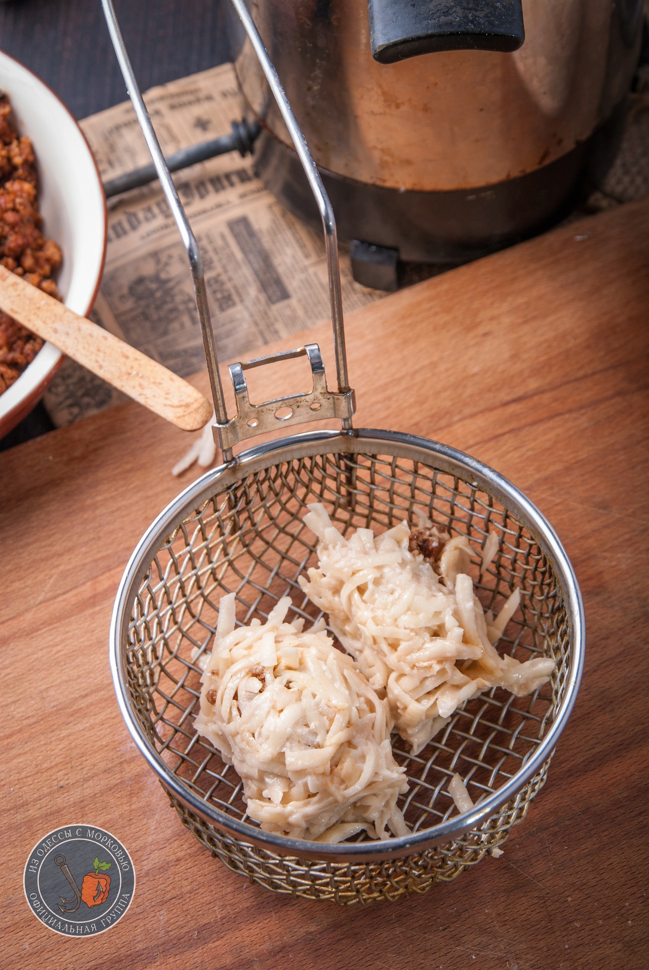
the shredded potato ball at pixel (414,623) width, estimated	6 cm
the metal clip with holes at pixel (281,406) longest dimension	5 cm
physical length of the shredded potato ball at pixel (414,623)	10 cm
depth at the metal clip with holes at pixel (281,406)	45 cm
